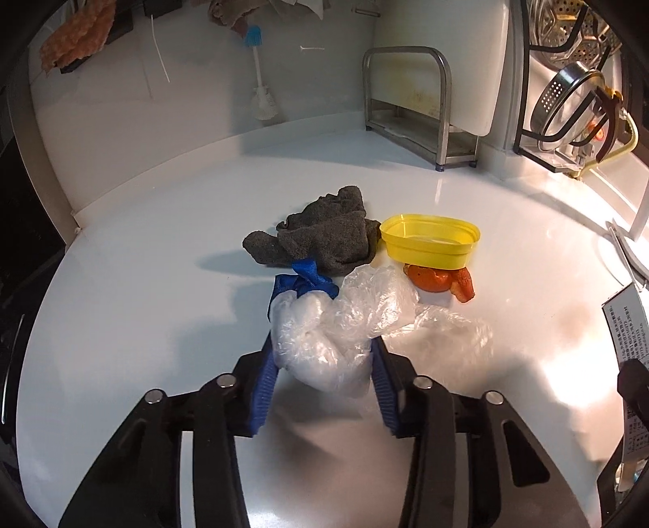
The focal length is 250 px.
> I'd like the distance from the camera to the point at column 351, row 73.
It's 34.7 cm away.
> From this vantage point, how far off is the point at column 490, row 386?
It's about 11.1 cm away.
> is the point at column 311, row 89 nearer to camera compared to the point at column 536, row 274
no
> Work out whether the point at column 249, row 340 or the point at column 157, row 156 is the more distant one.
The point at column 157, row 156.
> Could you estimate how far the point at column 327, row 271 is from the camera?
It's roughly 16.7 cm from the lens.
